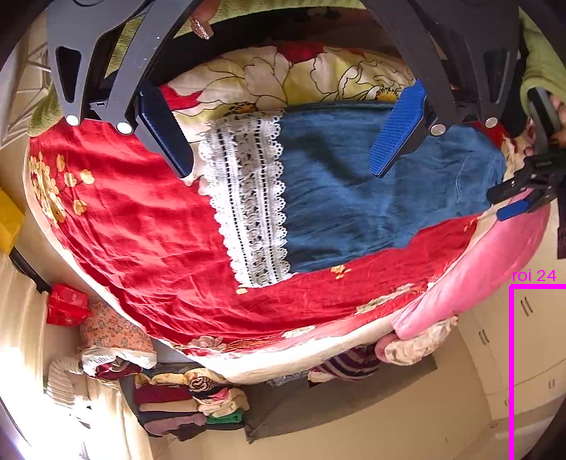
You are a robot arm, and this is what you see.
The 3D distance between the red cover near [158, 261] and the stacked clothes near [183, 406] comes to 1.626m.
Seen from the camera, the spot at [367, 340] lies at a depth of 1.277m.
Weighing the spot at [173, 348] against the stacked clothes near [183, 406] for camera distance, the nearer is the spot at [173, 348].
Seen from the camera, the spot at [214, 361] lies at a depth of 0.680m.
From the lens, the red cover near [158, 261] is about 0.242m away.
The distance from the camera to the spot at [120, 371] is 0.922m.
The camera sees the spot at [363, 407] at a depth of 1.534m.
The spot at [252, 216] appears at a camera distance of 0.208m.
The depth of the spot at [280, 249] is 0.260m.
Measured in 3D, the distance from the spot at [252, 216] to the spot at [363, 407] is 2.336m.
